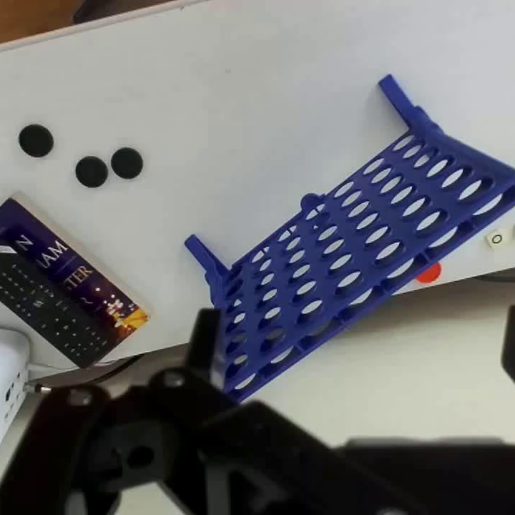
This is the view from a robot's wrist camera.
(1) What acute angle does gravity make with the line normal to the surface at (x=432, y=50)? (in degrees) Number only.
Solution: 0
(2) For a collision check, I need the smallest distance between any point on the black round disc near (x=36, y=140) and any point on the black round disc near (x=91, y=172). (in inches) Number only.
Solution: 1.1
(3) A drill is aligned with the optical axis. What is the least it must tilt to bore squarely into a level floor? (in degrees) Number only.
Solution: 24
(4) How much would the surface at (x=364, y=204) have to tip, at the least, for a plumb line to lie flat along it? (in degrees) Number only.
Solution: 0
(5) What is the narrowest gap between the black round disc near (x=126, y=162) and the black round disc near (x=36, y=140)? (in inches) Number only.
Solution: 2.3
